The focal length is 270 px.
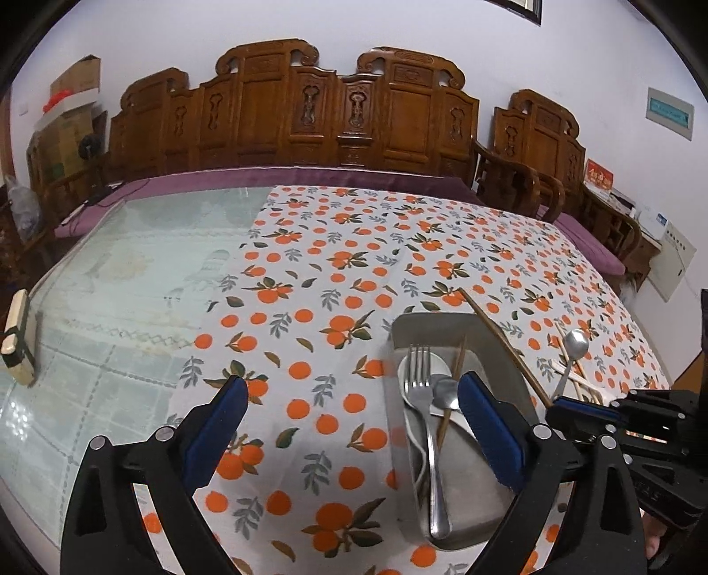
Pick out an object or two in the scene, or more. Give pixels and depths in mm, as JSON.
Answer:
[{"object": "steel fork", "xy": [427, 425], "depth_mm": 213}]

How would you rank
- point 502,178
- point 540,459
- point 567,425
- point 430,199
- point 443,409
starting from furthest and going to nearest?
point 502,178
point 430,199
point 443,409
point 567,425
point 540,459

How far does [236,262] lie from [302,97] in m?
1.084

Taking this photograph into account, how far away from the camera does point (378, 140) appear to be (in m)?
1.104

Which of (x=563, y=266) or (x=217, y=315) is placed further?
(x=563, y=266)

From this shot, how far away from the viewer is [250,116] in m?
1.015

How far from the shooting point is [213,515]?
0.144 m

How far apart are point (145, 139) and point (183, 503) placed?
69.08 inches

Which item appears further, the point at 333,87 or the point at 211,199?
the point at 333,87

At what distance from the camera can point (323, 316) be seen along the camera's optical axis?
0.317 meters

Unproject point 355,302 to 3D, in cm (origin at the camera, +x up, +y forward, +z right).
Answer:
(-0.2, 33.7, 0.2)

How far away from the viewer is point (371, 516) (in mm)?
164

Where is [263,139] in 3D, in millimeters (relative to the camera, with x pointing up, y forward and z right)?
(766, 1079, -431)

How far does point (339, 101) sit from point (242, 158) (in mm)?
535

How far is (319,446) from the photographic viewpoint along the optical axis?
0.207 m

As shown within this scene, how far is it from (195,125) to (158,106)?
12.93 inches

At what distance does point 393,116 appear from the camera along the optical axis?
1.047m

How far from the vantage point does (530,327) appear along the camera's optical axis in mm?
333
